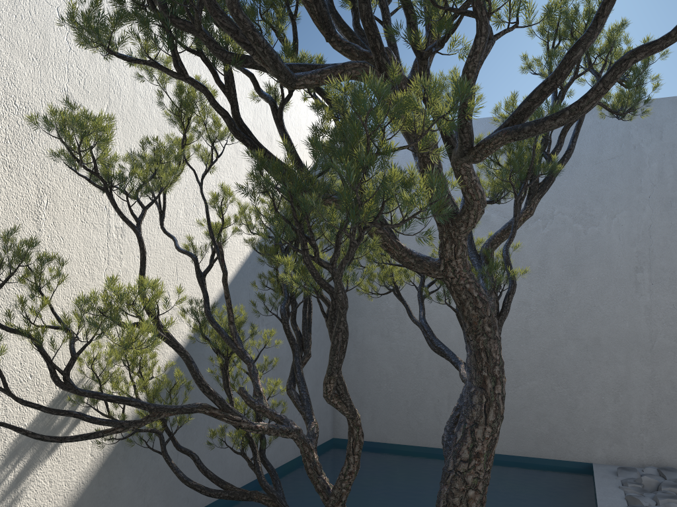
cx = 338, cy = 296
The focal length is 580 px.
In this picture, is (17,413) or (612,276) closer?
(17,413)

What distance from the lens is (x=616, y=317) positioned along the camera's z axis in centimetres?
442

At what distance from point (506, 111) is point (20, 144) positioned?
6.28 feet

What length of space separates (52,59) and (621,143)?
3893mm

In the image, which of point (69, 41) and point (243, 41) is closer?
point (243, 41)

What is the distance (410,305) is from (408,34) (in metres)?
3.70

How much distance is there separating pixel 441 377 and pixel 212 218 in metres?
2.43

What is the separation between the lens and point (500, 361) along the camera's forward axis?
1.97 metres

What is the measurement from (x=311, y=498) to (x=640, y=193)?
3.26m

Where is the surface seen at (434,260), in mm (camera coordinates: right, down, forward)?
(332, -122, 2018)

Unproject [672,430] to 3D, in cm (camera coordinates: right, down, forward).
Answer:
(244, 99, 427)

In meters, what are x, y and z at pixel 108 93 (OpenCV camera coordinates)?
(-1.07, -0.95, 2.73)

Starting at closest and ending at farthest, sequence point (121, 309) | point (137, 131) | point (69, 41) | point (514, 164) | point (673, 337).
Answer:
1. point (121, 309)
2. point (514, 164)
3. point (69, 41)
4. point (137, 131)
5. point (673, 337)

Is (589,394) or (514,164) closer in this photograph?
(514,164)

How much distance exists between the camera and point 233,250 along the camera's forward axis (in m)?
3.73

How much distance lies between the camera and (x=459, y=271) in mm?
1975

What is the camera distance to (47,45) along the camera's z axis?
2.41 metres

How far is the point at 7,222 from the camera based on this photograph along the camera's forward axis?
7.36 feet

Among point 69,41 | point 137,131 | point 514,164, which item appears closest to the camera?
point 514,164

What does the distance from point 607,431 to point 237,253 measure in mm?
3064

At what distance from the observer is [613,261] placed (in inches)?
175

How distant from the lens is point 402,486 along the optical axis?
402 cm

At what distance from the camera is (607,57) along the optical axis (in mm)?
2183
